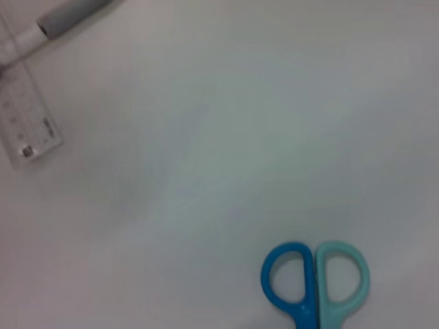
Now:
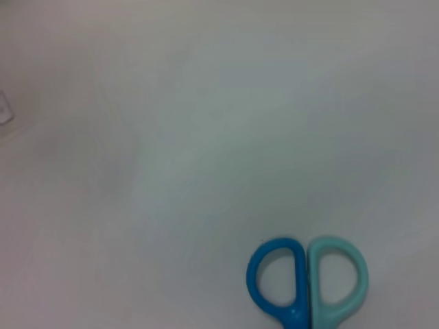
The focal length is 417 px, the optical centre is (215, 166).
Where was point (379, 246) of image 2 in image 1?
[379, 249]
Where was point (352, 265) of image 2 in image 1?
[356, 267]
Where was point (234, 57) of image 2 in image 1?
[247, 85]
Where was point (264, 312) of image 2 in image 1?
[277, 308]
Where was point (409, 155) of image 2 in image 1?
[404, 168]
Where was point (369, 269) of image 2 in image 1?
[371, 270]
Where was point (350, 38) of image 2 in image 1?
[349, 66]
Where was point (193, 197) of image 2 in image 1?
[213, 206]
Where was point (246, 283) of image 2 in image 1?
[261, 282]
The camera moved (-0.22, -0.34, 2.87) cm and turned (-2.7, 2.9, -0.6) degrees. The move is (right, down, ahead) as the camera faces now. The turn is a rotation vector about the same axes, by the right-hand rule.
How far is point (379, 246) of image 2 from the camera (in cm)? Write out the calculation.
Same point in image 1: (379, 249)
Lens distortion: small
Corrected for the turn = (379, 249) rotated by (2.7, -2.9, 0.6) degrees = (353, 229)
Shift in x = 353 - 379 = -26 px
Pixels from centre = 353 - 215 = 138 px
Depth = (focal length * move right - pixels from centre * move ahead) / shift = (417 * (-0.22) - 138 * 2.87) / (-26) = (-91.74 - 396.06) / (-26) = -487.8 / (-26) = 18.8 cm
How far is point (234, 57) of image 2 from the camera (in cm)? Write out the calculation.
Same point in image 1: (247, 85)
Lens distortion: small
Corrected for the turn = (247, 85) rotated by (2.7, -2.9, 0.6) degrees = (227, 65)
Shift in y = 65 - 57 = 8 px, too small to triangulate
Estimated depth ~ 19.4 cm
